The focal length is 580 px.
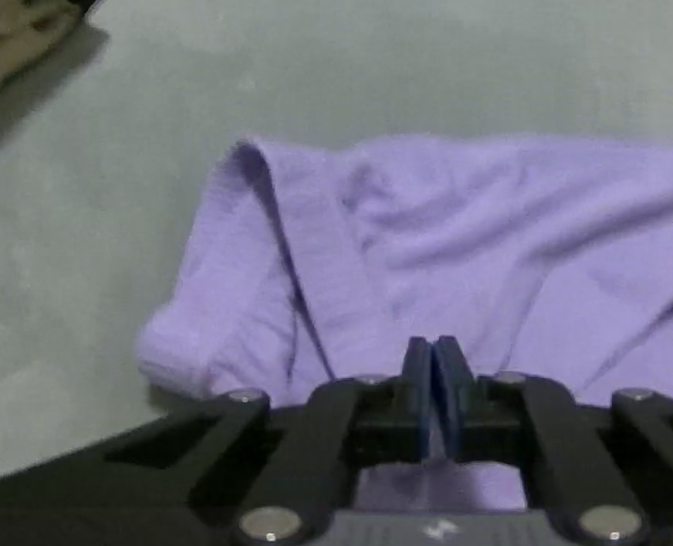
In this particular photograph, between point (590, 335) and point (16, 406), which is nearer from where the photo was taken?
point (16, 406)

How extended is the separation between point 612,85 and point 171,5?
0.26 m

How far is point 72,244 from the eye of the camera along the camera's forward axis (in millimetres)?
204

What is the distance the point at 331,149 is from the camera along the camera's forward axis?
0.774 feet

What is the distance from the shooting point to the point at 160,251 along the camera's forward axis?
0.21 meters

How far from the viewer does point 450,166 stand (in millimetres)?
235

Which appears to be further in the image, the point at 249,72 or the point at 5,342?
the point at 249,72

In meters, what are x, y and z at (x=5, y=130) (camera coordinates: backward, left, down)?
(-0.235, 0.160, -0.061)

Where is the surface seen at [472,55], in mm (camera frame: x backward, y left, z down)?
(-286, -71, -116)

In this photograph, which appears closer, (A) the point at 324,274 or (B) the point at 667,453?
(B) the point at 667,453

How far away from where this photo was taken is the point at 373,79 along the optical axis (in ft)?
0.88

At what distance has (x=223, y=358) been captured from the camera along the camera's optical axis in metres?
0.18

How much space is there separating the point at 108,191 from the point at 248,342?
88 millimetres

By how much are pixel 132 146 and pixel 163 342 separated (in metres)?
0.10

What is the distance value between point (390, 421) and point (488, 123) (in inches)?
7.65

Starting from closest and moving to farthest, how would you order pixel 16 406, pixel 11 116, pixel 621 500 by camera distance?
pixel 621 500 → pixel 16 406 → pixel 11 116

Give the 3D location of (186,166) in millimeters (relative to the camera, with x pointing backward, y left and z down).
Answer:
(-228, 62, -42)

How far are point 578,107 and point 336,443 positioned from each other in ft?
0.81

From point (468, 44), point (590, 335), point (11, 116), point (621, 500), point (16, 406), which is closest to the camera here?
point (621, 500)

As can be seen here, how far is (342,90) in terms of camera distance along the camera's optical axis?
0.853 feet

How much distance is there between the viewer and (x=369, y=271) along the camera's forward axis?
0.20 metres

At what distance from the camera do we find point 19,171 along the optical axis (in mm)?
222
